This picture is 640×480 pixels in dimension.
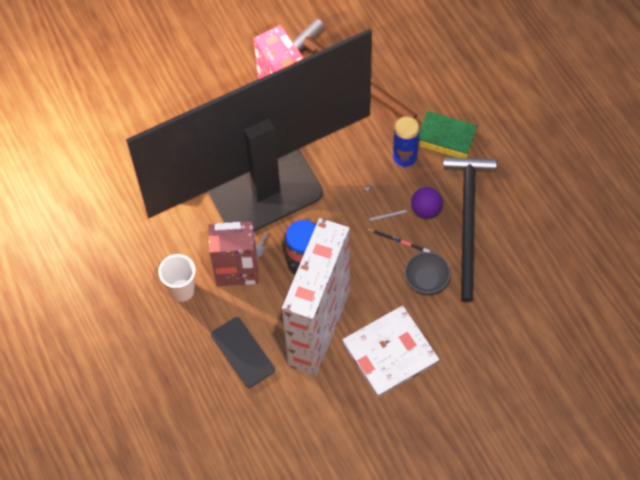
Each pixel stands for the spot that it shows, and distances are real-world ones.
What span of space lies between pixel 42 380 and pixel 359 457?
2.159 feet

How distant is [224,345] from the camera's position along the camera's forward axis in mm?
2998

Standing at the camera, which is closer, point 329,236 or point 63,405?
point 329,236

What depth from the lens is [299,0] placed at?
336.8cm

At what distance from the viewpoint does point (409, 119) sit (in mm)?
3072

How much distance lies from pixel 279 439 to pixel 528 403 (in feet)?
1.64

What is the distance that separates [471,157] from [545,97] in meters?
0.22

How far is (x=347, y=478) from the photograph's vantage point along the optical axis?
288.1 centimetres

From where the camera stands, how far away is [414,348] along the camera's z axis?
297.2 cm

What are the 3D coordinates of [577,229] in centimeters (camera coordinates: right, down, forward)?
(54.0, -2.2, 310.3)

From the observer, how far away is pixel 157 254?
10.164 ft

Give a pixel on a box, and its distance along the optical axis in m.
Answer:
(390, 351), 2.970 m

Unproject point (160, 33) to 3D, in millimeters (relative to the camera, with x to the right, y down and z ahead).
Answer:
(-360, -466, 3337)

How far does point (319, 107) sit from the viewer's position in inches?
117.22

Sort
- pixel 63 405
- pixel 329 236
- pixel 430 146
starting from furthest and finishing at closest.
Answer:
pixel 430 146 → pixel 63 405 → pixel 329 236

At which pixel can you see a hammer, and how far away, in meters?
[468, 215], 3.094 meters

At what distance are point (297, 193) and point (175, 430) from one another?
57.3 cm

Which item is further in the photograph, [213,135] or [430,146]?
[430,146]

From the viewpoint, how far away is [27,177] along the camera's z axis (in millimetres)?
3184
